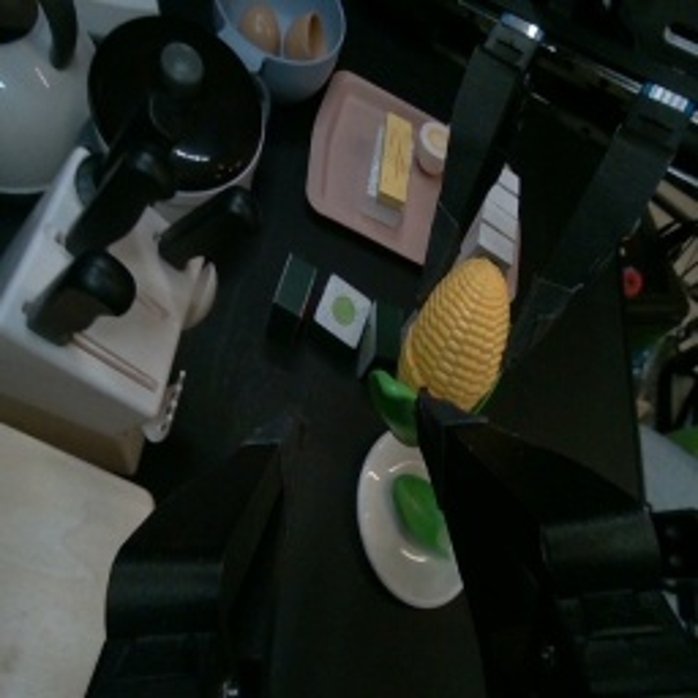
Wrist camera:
[INFO] pink tray (x, y): (347,154)
